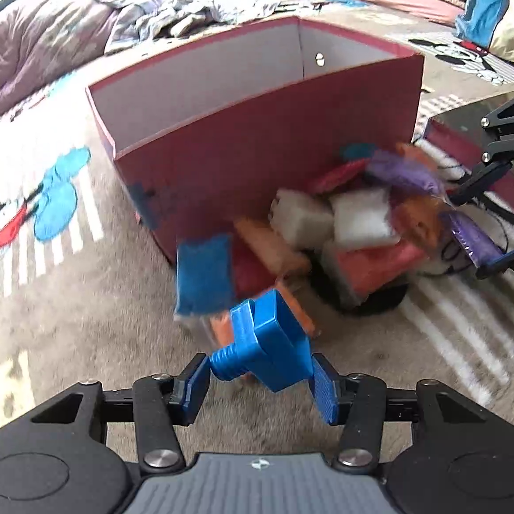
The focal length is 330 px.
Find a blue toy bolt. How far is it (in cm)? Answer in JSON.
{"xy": [270, 347], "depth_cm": 13.8}
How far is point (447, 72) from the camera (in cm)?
42.3
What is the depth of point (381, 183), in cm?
22.4
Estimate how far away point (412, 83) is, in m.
0.239
